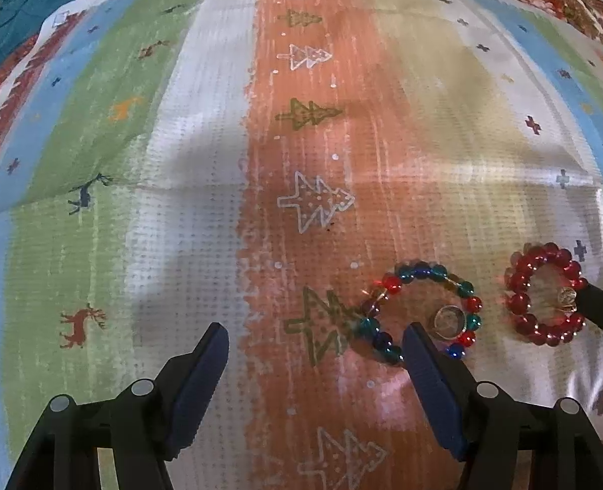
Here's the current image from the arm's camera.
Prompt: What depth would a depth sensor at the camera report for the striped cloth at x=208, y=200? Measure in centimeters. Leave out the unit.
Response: 16.5

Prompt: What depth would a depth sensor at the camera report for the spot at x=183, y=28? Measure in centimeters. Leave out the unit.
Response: 23.0

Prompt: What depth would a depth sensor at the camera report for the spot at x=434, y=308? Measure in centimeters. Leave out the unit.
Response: 14.8

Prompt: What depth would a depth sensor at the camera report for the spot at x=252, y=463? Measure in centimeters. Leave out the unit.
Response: 11.4

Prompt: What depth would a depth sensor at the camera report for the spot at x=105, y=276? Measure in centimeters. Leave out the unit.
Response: 14.6

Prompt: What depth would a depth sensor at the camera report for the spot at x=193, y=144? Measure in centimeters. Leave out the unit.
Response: 17.8

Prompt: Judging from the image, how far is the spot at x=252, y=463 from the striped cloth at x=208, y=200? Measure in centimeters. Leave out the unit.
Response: 13.6

